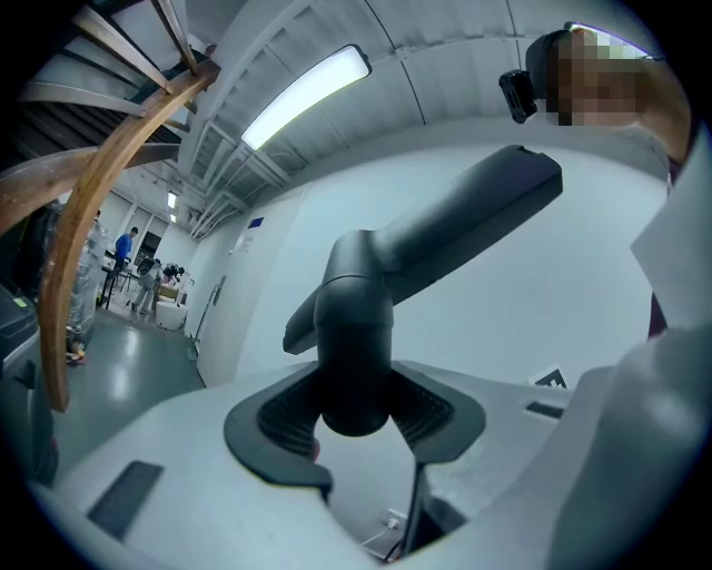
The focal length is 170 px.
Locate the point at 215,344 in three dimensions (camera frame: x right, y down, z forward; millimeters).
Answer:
(-1371, 608, 1306)

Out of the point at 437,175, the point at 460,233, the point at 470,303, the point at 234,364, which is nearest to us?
the point at 460,233

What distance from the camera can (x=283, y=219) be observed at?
4.581 feet

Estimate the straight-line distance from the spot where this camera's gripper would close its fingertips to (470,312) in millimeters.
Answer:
583

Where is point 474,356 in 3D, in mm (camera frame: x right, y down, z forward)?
(405, 254, 474)

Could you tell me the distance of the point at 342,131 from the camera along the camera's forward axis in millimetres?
1237

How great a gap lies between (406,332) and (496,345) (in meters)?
0.327

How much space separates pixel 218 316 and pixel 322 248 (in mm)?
1406

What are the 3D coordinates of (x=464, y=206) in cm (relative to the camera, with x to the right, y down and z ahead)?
(6.4, -4.5, 8.3)

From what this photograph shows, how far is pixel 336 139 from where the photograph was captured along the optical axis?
1.332 meters

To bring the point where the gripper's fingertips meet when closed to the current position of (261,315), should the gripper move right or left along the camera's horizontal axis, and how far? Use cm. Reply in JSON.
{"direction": "left", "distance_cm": 65.1}

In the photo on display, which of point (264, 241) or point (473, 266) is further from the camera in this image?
point (264, 241)

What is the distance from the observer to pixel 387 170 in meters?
0.985

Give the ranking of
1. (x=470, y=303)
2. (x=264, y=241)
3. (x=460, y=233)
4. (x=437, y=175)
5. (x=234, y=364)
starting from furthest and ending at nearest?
1. (x=264, y=241)
2. (x=234, y=364)
3. (x=437, y=175)
4. (x=470, y=303)
5. (x=460, y=233)

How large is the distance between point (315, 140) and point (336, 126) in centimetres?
29.8

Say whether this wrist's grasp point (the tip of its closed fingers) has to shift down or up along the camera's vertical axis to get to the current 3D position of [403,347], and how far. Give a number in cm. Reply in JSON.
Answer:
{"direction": "down", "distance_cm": 19.2}

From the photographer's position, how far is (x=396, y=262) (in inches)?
4.05

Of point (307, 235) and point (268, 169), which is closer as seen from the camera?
point (307, 235)

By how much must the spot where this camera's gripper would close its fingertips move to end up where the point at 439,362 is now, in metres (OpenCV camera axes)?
(0.289, 0.228, 0.411)

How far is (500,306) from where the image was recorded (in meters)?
0.484

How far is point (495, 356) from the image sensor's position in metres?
0.440

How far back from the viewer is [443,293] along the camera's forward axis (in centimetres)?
59.1

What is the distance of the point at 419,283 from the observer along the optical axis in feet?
0.356

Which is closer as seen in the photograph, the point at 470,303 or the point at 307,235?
the point at 470,303

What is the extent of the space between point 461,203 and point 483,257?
64.8 centimetres

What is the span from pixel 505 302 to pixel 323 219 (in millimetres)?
1101

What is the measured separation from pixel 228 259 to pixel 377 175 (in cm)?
193.4
